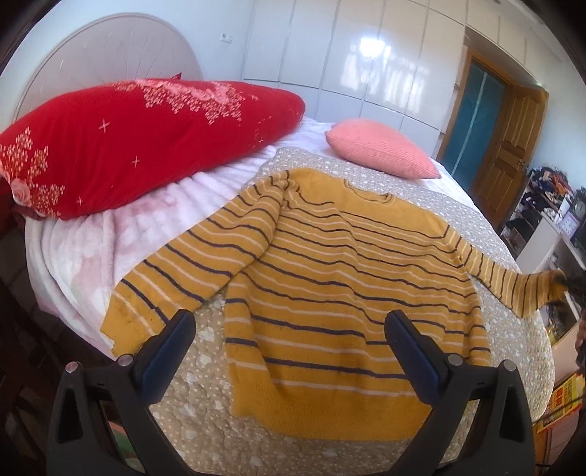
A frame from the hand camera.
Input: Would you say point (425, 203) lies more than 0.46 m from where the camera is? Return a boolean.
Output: True
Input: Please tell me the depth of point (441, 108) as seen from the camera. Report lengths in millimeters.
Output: 1548 mm, roughly.
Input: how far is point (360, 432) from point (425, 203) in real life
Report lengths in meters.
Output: About 0.631 m.
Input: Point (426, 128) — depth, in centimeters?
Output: Its depth is about 172.6 cm.
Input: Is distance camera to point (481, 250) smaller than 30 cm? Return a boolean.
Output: False
